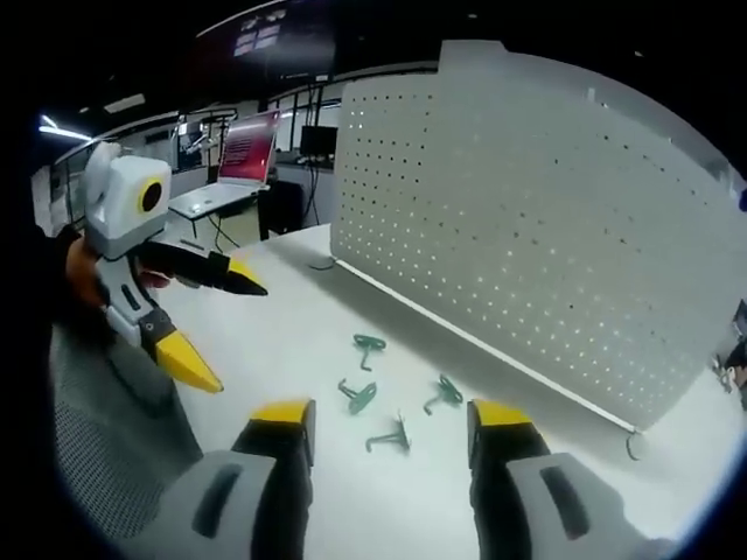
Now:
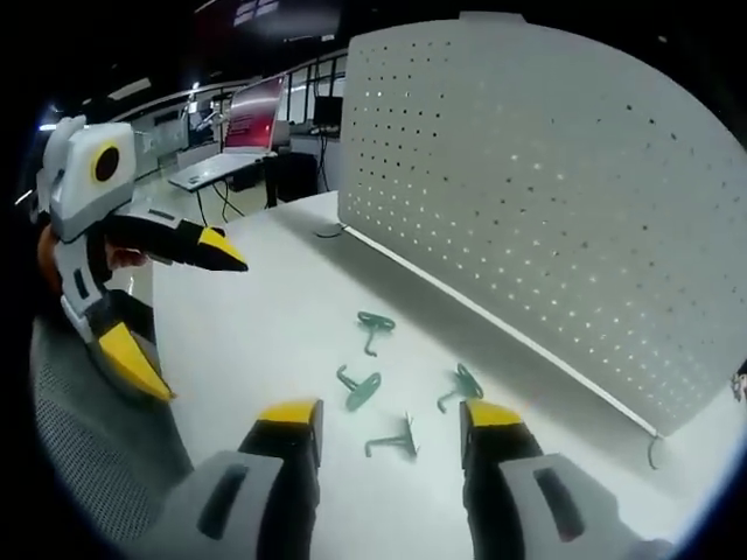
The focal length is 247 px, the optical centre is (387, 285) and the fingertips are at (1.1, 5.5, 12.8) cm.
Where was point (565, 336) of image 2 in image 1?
[533, 348]
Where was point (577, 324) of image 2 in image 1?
[544, 337]
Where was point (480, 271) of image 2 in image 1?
[456, 297]
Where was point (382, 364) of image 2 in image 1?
[376, 377]
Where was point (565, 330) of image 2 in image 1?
[533, 343]
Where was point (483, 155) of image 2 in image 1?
[466, 193]
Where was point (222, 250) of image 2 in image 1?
[247, 277]
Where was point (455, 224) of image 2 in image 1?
[435, 258]
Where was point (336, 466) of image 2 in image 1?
[341, 461]
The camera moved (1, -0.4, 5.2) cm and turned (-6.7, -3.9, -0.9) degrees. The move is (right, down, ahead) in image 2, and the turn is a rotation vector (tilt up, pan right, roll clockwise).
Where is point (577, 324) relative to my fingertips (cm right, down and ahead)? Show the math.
Match in image 1: (544, 337)
Lens distortion: too large to triangulate
Estimated depth ≈ 22.0 cm
Right of the camera ≈ 21.8 cm
Down from the camera ≈ 4.5 cm
Offset = (right, down, depth) − fingertips = (21.8, 4.5, 22.0) − (1.1, 5.5, 12.8) = (20.7, -1.0, 9.2) cm
Between the fingers? no
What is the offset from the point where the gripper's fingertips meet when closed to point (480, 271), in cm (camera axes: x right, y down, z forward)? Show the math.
Match in image 1: (456, 297)
Lens distortion: small
With the camera's turn undone = (456, 297) rotated by (6.7, 3.9, 0.9) degrees = (475, 269)
Parallax in x = 475 − 480 = -5 px, too small to triangulate
Estimated depth ≈ 29.5 cm
Right of the camera ≈ 11.6 cm
Down from the camera ≈ -1.8 cm
Offset = (right, down, depth) − fingertips = (11.6, -1.8, 29.5) − (1.1, 5.5, 12.8) = (10.5, -7.3, 16.7) cm
Between the fingers? no
